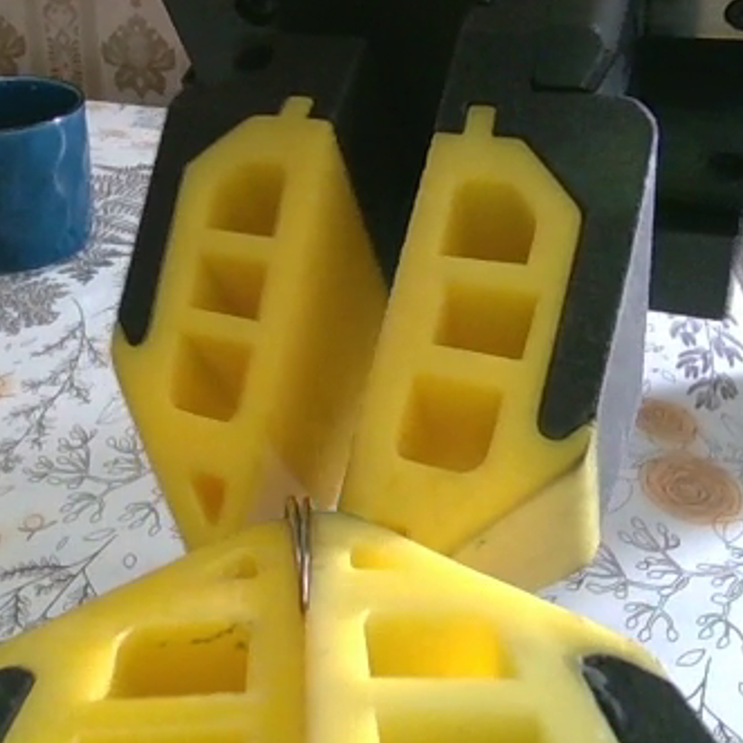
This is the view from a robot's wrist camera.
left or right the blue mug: left
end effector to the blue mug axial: 0.340 m
